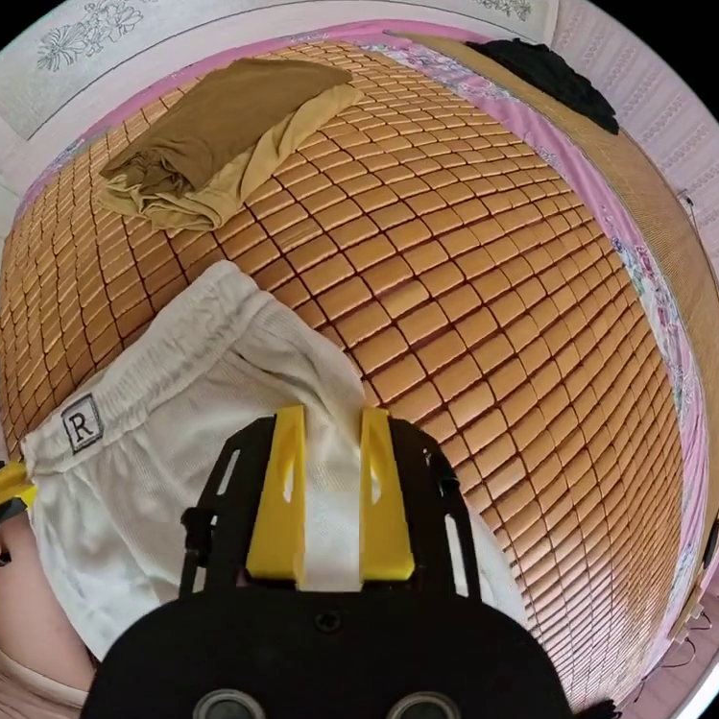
Question: How far is the point at x=543, y=587 from where the picture was taken?
A: 0.153 m B: 0.019 m C: 0.076 m D: 0.038 m
Answer: A

Question: What is the depth value of the point at x=479, y=290?
A: 0.202 m B: 0.073 m C: 0.122 m
Answer: A

Question: How far away does the point at x=429, y=299 sit from the point where this was shot?
A: 0.194 m B: 0.108 m
Answer: A

Question: distance camera the point at x=342, y=270
A: 0.065 m B: 0.325 m C: 0.190 m D: 0.111 m
Answer: C

Question: Is it the case that the point at x=416, y=384 lies farther from the camera than the point at x=480, y=233?
A: No B: Yes
Answer: A

Question: What's the length of the vector from the point at x=543, y=587 to the point at x=488, y=371?
A: 0.208 m B: 0.125 m
Answer: A

Question: What depth would a depth sensor at the camera report for the point at x=488, y=371?
A: 0.098 m B: 0.187 m C: 0.674 m D: 0.355 m
Answer: B

